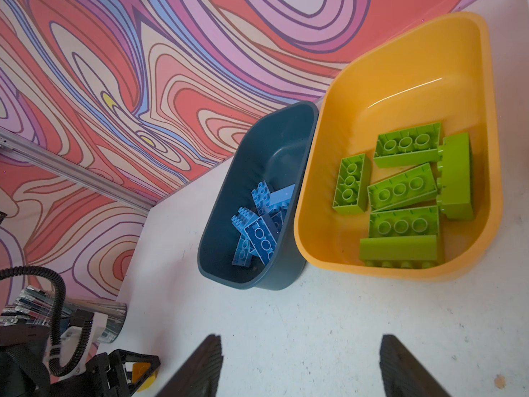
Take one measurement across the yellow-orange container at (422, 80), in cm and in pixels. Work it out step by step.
True size ≈ 17.4 cm
Edges: (314, 137), (498, 150)
Size in the image = sqrt((498 - 314)^2 + (150 - 137)^2) = 184 px
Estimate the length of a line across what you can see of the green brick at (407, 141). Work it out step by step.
True size ≈ 3.9 cm
Edges: (405, 129), (412, 165)
Size in the image = sqrt((412 - 405)^2 + (165 - 129)^2) = 37 px
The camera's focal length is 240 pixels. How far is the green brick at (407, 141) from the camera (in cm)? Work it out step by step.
Distance = focal length * true size / size in the image = 240 * 3.9 / 37 = 25.3 cm
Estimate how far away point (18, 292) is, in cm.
56.0
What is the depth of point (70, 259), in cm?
64.4
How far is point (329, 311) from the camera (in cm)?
25.5
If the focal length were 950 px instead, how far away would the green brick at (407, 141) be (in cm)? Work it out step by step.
Distance = focal length * true size / size in the image = 950 * 3.9 / 37 = 100.1 cm
